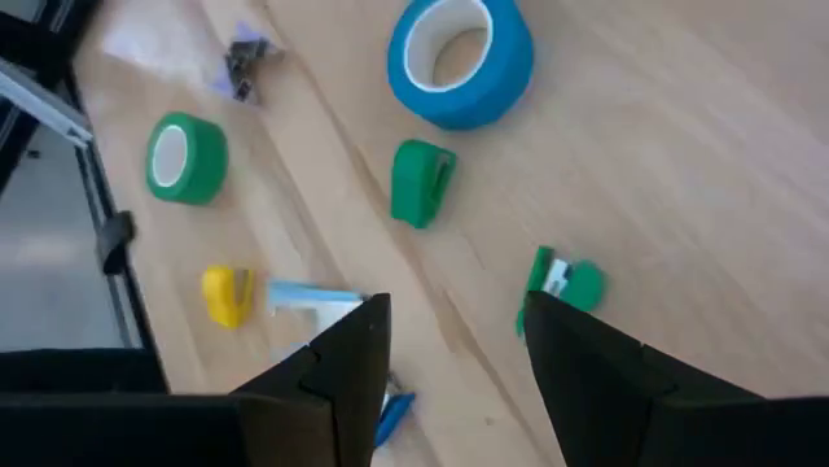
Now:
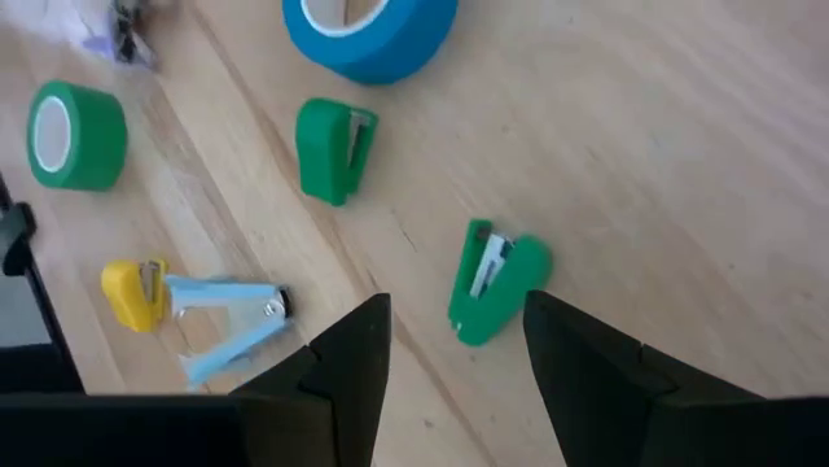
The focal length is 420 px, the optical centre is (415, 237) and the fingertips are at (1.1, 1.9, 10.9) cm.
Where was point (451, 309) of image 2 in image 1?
[517, 320]
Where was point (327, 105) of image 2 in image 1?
[421, 145]
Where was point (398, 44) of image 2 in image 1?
[484, 101]
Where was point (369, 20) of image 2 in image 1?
[463, 81]
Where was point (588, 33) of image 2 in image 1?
[645, 100]
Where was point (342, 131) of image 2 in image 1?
[431, 167]
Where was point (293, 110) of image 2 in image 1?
[389, 148]
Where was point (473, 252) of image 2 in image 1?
[539, 272]
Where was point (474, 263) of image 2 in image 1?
[540, 282]
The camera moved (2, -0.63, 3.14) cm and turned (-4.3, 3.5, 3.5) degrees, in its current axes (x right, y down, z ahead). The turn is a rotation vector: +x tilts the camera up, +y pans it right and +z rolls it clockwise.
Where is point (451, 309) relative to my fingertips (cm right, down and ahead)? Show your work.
In image 1: (517, 320)
Lens distortion: small
Corrected for the turn = (517, 320) rotated by (4.3, -3.5, -3.5) degrees = (493, 281)
Shift in x = 493 - 451 = 42 px
Pixels from centre = 493 - 415 = 78 px
Depth = (focal length * move right - pixels from centre * move ahead) / shift = (420 * 2 - 78 * 3.14) / 42 = (840 - 244.92) / 42 = 595.08 / 42 = 14.2 cm
Right of the camera = (x - centre x) * depth / focal length = (451 - 415) * 14.2 / 420 = 1.2 cm
Down from the camera = (y - centre y) * depth / focal length = (309 - 237) * 14.2 / 420 = 2.4 cm
From the fingertips = (right, down, depth) - fingertips = (1.2, 2.4, 14.2) - (1.1, 1.9, 10.9) = (0.1, 0.5, 3.3) cm
Between the fingers? no
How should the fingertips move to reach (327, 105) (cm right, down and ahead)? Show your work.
In image 1: (421, 145)
Lens distortion: small
Corrected for the turn = (421, 145) rotated by (4.3, -3.5, -3.5) degrees = (388, 112)
Shift in x = 388 - 327 = 61 px
Pixels from centre = 388 - 415 = -27 px
Depth = (focal length * move right - pixels from centre * move ahead) / shift = (420 * 2 - (-27) * 3.14) / 61 = (840 - (-84.78)) / 61 = 924.78 / 61 = 15.2 cm
Right of the camera = (x - centre x) * depth / focal length = (327 - 415) * 15.2 / 420 = -3.2 cm
Down from the camera = (y - centre y) * depth / focal length = (105 - 237) * 15.2 / 420 = -4.8 cm
From the fingertips = (right, down, depth) - fingertips = (-3.2, -4.8, 15.2) - (1.1, 1.9, 10.9) = (-4.3, -6.7, 4.3) cm
Between the fingers? no
